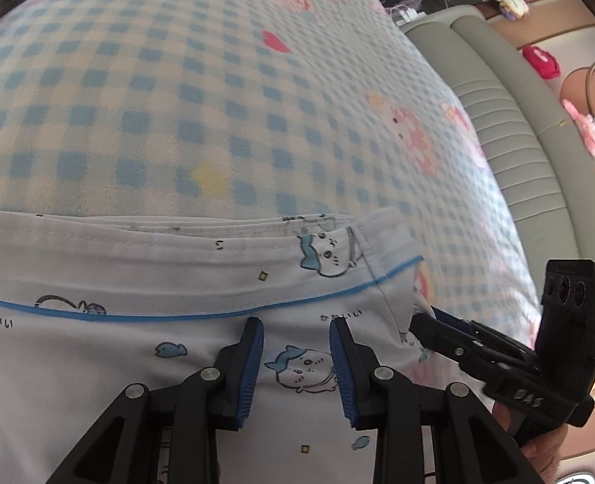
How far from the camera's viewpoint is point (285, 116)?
0.557 ft

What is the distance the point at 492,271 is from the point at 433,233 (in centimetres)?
18.6

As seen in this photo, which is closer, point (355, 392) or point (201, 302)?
point (355, 392)

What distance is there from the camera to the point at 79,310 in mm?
64

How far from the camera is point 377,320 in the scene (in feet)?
0.436

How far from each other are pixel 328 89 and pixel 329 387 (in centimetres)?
25.6

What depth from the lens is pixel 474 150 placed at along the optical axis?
1.569 feet

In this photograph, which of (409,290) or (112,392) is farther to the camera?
(409,290)

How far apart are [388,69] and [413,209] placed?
0.354 meters

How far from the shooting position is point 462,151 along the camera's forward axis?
0.445 metres

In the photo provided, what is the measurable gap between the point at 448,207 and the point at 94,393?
1.405 ft

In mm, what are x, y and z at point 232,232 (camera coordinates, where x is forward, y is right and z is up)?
(114, -29, 4)

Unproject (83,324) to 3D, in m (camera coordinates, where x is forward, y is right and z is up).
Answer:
(0.062, -0.074, -0.027)

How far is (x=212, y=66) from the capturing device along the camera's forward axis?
141 millimetres

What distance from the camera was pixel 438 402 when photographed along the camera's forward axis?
59mm

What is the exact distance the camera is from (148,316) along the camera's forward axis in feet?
0.265

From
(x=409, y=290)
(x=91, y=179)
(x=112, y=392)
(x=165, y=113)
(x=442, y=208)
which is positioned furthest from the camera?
(x=442, y=208)

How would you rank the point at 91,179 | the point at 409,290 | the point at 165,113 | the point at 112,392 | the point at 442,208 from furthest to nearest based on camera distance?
1. the point at 442,208
2. the point at 409,290
3. the point at 165,113
4. the point at 91,179
5. the point at 112,392

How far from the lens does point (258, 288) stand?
111mm

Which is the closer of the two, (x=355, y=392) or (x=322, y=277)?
(x=355, y=392)

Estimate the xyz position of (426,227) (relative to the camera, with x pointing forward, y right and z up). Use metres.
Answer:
(0.282, 0.155, 0.019)

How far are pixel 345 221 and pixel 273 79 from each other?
0.128m

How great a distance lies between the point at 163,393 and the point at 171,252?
5.2 centimetres
